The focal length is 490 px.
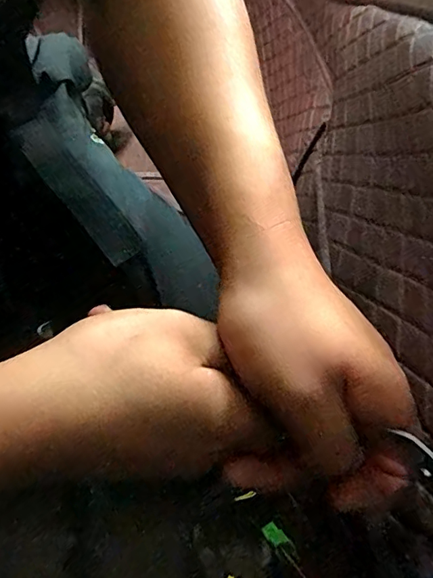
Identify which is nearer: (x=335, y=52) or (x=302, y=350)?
(x=302, y=350)

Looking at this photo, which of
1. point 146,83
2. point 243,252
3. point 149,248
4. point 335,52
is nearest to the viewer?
point 243,252

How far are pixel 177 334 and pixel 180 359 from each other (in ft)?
0.036

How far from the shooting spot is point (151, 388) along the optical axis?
19.1 cm

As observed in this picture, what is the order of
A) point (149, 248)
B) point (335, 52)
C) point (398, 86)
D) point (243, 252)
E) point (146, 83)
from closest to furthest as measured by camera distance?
point (243, 252) → point (146, 83) → point (398, 86) → point (149, 248) → point (335, 52)

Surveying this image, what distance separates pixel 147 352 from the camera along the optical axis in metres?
0.198

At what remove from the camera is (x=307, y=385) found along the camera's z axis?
0.632ft

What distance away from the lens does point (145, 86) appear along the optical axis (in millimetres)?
280

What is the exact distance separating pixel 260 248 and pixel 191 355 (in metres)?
0.055

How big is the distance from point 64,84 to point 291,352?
0.343 meters

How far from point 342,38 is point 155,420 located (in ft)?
1.337

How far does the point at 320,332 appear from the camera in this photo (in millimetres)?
201

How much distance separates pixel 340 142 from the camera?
0.410 meters

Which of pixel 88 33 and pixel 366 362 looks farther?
pixel 88 33

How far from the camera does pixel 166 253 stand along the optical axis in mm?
380

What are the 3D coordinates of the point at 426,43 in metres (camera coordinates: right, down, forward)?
(0.121, -0.141, 0.275)

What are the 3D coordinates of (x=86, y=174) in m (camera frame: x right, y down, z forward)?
(-0.104, -0.092, 0.386)

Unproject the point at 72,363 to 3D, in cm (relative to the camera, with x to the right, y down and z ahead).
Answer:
(-5.6, 2.9, 19.0)

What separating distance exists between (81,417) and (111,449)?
0.016 meters

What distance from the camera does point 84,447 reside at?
0.592ft

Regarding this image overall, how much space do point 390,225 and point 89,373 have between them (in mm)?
216

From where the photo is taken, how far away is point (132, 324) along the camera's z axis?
204mm
